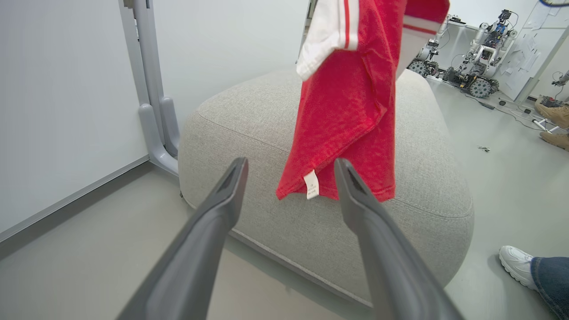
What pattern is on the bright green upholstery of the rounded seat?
The upholstery is grey, not green
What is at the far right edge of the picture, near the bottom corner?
A person's foot in a white shoe
Looking at this photo, what's the depth of point [154, 95] in metres? Number only.
0.613
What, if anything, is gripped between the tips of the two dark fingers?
Nothing; the fingers are open
Which of point [112, 71] and the small white tag near [311, 184] is the camera farther from?
point [112, 71]
